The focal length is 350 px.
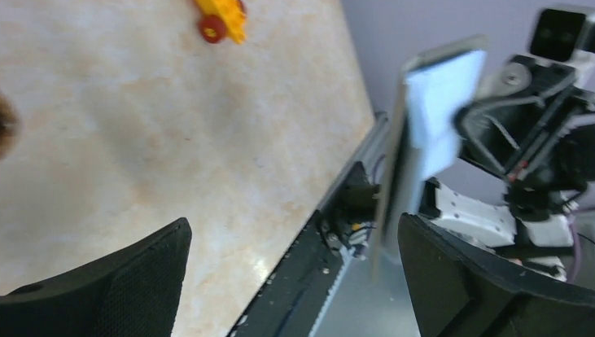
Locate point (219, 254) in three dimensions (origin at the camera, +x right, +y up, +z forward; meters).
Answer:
(-0.082, -0.090, 0.366)

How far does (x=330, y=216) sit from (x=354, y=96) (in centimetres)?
26.9

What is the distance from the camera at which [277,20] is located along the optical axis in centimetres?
50.0

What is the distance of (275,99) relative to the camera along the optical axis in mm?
476

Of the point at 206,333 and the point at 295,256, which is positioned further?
the point at 295,256

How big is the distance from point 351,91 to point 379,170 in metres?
0.185

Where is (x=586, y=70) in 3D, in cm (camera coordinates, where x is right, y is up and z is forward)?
(25.1, 8.5, 30.3)

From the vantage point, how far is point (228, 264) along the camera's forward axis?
14.76 inches

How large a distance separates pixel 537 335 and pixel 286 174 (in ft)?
1.385

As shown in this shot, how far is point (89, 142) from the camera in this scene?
0.269m

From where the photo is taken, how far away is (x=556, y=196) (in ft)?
1.244

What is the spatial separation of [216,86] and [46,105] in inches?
6.71

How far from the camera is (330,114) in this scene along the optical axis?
0.602 m

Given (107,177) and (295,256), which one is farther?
(295,256)

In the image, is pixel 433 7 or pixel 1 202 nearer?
pixel 1 202

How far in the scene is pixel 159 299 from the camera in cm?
11.0

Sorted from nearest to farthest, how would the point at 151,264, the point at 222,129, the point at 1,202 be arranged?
1. the point at 151,264
2. the point at 1,202
3. the point at 222,129

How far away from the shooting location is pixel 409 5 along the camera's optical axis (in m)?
0.693

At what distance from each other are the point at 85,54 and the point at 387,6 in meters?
0.605

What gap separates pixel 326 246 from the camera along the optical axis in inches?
21.21

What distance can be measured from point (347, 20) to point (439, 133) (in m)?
0.584

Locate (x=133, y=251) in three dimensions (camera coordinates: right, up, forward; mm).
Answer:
(-48, -24, 102)

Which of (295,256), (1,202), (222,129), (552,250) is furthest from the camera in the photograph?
(552,250)
